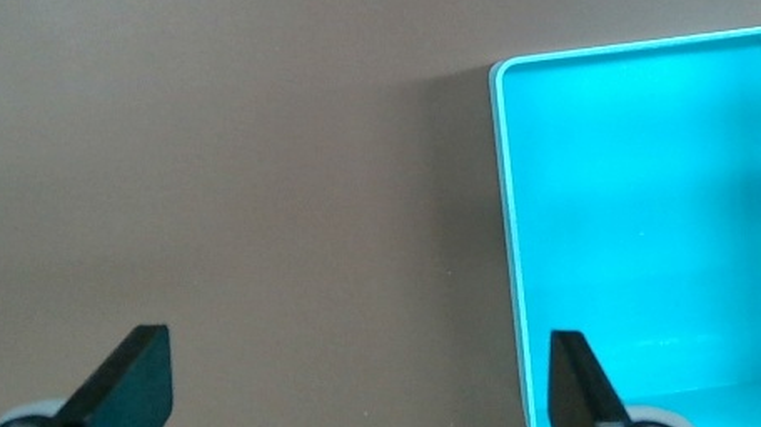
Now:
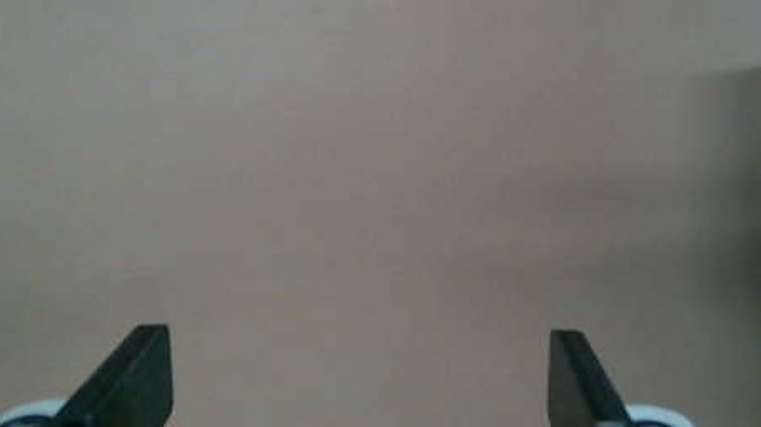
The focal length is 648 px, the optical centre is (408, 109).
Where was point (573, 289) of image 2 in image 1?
[272, 298]
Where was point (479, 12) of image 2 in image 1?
[159, 28]
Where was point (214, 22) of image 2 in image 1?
out of view
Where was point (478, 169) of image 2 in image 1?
[169, 185]
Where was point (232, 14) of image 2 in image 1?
out of view
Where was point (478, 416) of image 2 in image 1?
[190, 423]
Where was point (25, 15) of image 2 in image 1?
out of view
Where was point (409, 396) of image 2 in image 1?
hidden
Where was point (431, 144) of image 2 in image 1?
[121, 162]
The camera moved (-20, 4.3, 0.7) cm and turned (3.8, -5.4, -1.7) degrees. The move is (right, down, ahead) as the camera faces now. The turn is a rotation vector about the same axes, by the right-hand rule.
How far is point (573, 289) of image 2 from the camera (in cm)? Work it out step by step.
Same point in image 1: (272, 298)
Lens distortion: small
Without the rotation = (272, 298) rotated by (-3.8, 5.4, 1.7) degrees = (326, 339)
Shift in x = 326 - 573 = -247 px
Pixels from centre = 326 - 408 = -82 px
Depth = (focal length * move right - pixels from centre * move ahead) / shift = (648 * (-20) - (-82) * 0.7) / (-247) = (-12960 - (-57.4)) / (-247) = -12902.6 / (-247) = 52.2 cm
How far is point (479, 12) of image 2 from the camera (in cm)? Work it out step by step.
Same point in image 1: (159, 28)
Lens distortion: small
Without the rotation = (159, 28) rotated by (-3.8, 5.4, 1.7) degrees = (230, 67)
Shift in x = 230 - 479 = -249 px
Pixels from centre = 230 - 408 = -178 px
Depth = (focal length * move right - pixels from centre * move ahead) / shift = (648 * (-20) - (-178) * 0.7) / (-249) = (-12960 - (-124.6)) / (-249) = -12835.4 / (-249) = 51.5 cm
